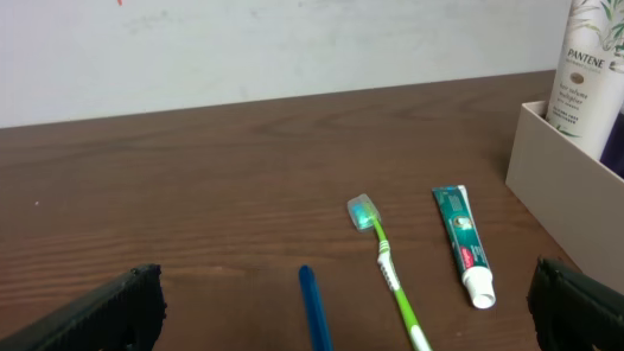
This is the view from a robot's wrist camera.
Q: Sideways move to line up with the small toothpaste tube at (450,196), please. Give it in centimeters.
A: 10.6 cm to the right
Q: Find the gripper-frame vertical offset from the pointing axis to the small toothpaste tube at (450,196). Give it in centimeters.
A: 13.3 cm down
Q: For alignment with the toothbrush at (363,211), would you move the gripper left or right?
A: Right
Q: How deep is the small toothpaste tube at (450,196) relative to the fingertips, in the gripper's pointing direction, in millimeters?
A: 238 mm
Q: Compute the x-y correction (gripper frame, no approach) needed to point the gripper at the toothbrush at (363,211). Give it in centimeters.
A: 2.3 cm to the right, 14.3 cm down
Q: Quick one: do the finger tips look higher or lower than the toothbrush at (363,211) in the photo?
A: Lower
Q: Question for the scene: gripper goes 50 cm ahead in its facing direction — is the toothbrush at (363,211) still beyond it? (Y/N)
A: N
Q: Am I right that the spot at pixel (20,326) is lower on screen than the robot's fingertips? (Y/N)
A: Y
